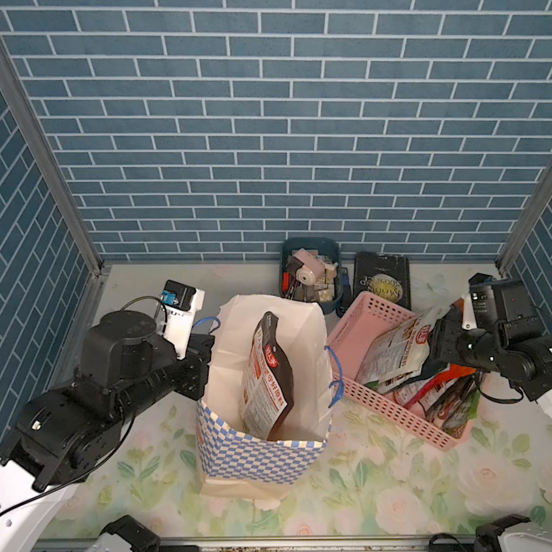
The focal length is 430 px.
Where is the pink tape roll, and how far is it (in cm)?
(312, 271), 111.7 cm
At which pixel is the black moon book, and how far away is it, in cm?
(365, 266), 122.2 cm
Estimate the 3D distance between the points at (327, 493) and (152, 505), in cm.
33.7
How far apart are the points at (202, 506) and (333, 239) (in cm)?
75.5
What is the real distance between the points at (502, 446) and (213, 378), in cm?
63.4
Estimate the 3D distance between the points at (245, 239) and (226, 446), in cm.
70.7
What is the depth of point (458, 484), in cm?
84.8
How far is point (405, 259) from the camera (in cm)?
123.7
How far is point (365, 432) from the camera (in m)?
0.92
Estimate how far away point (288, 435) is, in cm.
84.3
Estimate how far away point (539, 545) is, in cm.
58.2
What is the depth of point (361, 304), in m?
1.07
